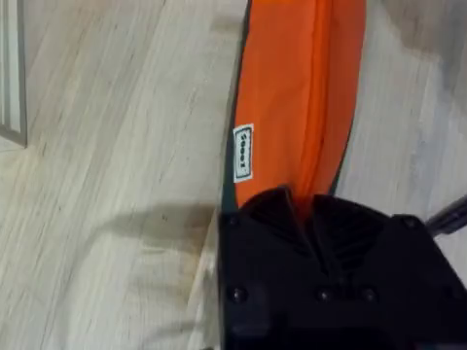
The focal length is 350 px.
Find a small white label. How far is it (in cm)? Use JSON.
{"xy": [244, 131], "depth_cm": 23.1}
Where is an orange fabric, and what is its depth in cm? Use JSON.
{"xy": [303, 52], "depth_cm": 20.6}
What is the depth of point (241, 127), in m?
0.23
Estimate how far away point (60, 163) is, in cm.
28.5
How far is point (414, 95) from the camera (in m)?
0.29
